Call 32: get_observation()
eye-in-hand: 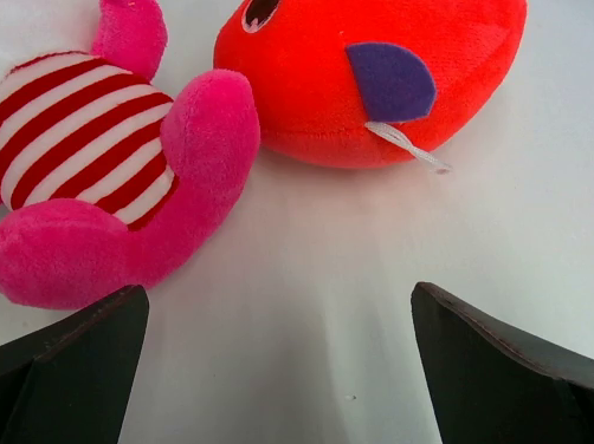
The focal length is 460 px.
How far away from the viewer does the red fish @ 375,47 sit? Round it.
16 cm
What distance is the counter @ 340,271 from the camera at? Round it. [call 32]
21 cm
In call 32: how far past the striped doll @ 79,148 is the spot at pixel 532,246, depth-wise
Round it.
6 cm
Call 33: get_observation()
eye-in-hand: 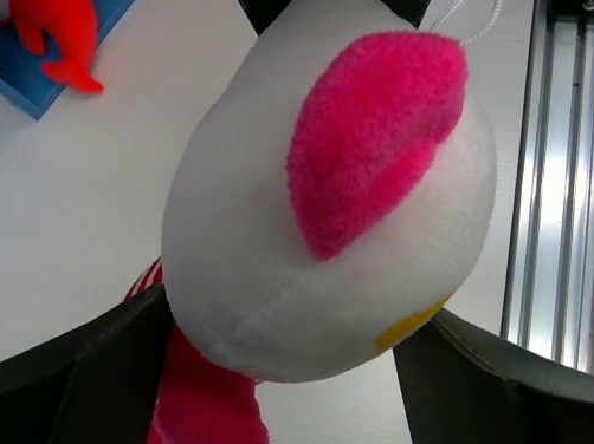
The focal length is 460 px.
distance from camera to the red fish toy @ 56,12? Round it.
46 cm
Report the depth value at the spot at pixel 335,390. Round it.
42 cm
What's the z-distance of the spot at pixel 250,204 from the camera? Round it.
9 cm
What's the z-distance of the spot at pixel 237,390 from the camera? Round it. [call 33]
13 cm
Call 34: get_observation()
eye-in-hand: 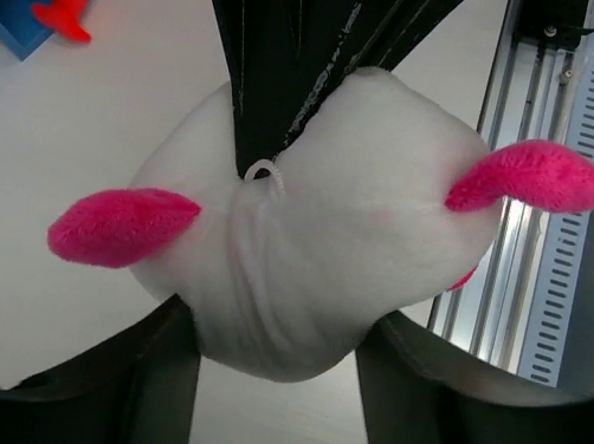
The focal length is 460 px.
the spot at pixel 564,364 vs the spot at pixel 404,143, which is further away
The spot at pixel 564,364
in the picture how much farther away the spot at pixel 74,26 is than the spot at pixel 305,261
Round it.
39 cm
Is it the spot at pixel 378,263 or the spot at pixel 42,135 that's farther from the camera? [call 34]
The spot at pixel 42,135
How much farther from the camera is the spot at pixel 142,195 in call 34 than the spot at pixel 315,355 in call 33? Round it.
2 cm
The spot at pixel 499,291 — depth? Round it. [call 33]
43 cm
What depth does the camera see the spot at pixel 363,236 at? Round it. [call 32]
22 cm
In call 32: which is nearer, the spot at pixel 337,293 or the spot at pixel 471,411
The spot at pixel 471,411
